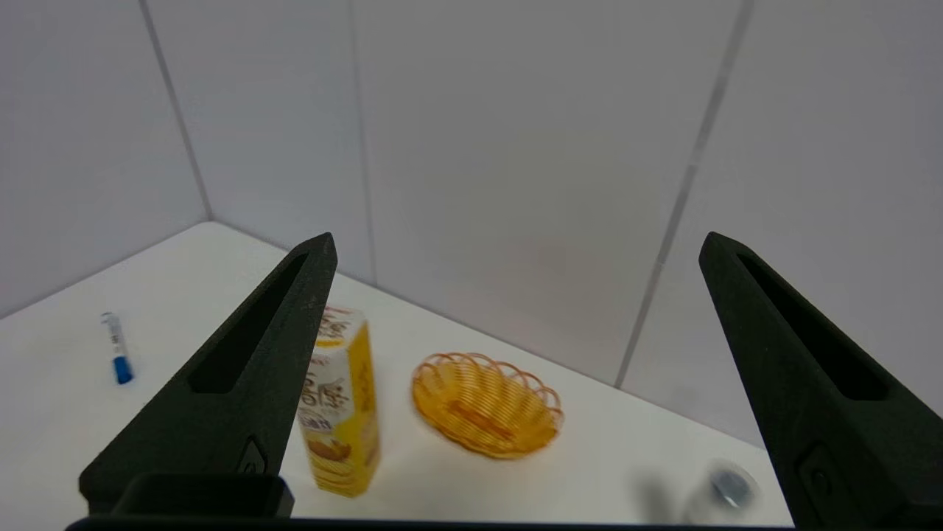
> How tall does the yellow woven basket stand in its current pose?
As it sits, the yellow woven basket is 0.048 m tall.
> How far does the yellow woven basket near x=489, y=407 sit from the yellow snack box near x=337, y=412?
The direct distance between the yellow snack box near x=337, y=412 and the yellow woven basket near x=489, y=407 works out to 0.209 m.
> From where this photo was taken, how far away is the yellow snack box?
The estimated depth of the yellow snack box from the camera is 0.414 m.
